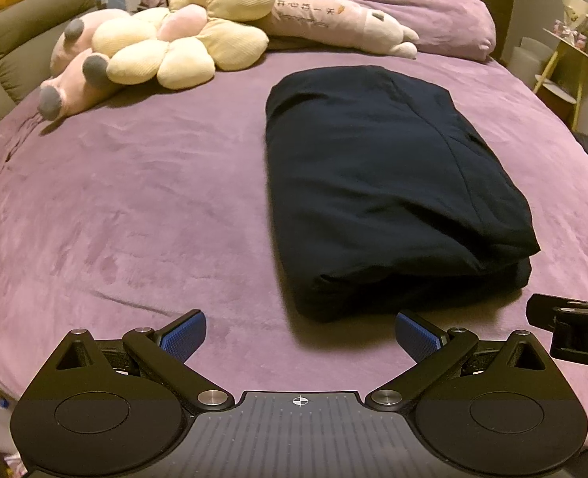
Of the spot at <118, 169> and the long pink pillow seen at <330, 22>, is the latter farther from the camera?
yep

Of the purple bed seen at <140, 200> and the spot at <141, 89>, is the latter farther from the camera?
yep

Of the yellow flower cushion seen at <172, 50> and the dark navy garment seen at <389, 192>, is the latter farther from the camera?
nope

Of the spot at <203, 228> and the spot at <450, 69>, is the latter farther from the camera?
yep

